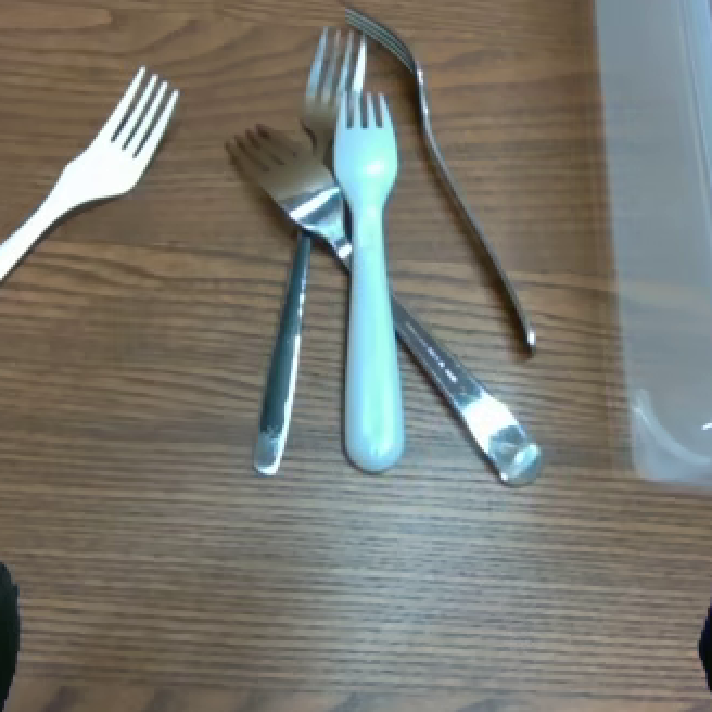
In gripper terms, how much left/right and up/down until the tool tip points at the white plastic fork near (365, 137)? (in millimeters) No need to be exact.
Answer: Right by 1 millimetre, up by 23 millimetres
Is the thin metal handle near (278, 400) on the left or right of the gripper as seen in the photo?
Answer: Left
My camera shows the metal fork near (359, 20); should I move up or down in this frame to point straight at it?
Answer: Up
